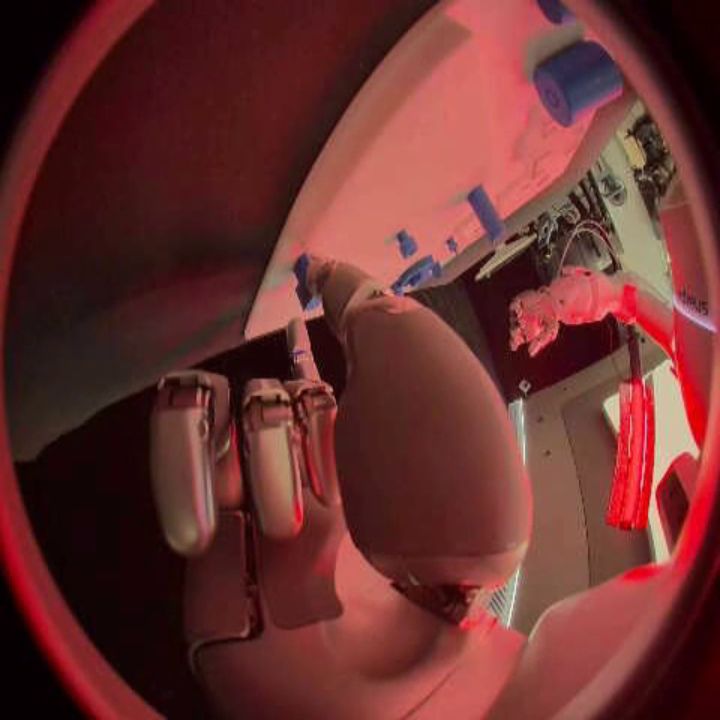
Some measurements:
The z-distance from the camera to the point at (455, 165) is 8.9 centimetres.
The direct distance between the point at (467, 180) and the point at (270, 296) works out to 15.6 centimetres.
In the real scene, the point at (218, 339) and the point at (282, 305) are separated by 6.2 centimetres, point to point.
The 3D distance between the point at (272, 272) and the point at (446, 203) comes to 13.3 centimetres.
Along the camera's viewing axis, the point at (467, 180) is 10.9 centimetres out.
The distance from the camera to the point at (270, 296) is 13.8 centimetres.
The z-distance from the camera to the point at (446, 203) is 13.0 centimetres.
